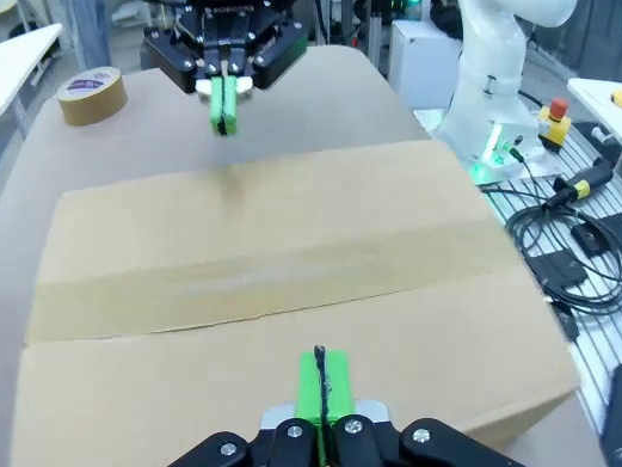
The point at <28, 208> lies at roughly 471 mm from the camera.
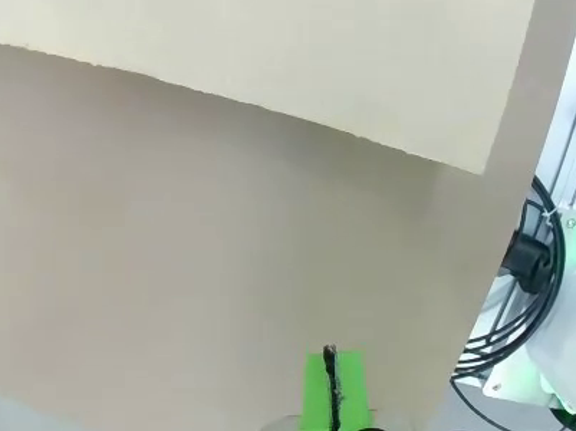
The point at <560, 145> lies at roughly 489 mm from the camera.
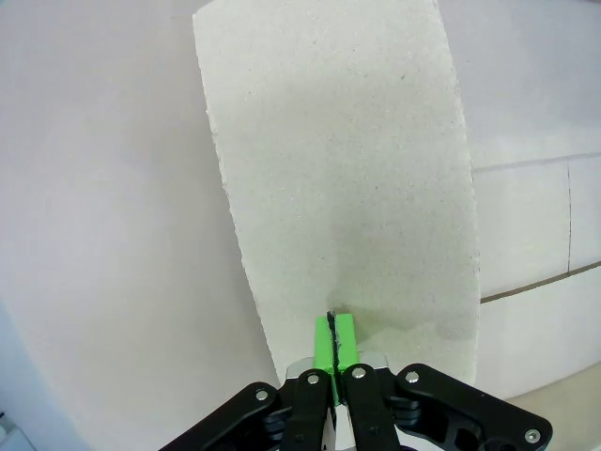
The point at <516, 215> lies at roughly 205 mm from the camera.
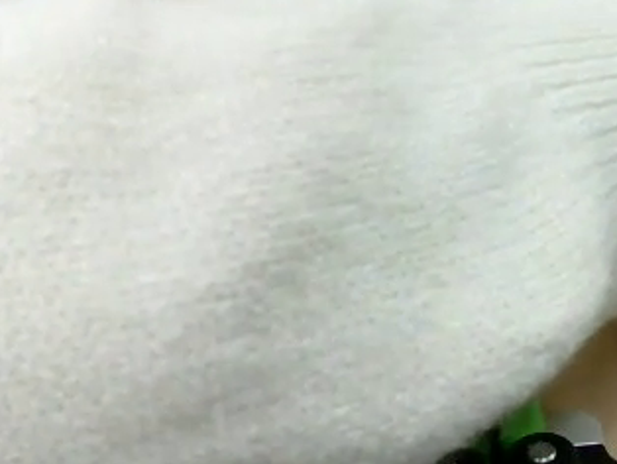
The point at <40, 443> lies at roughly 75 mm from the camera.
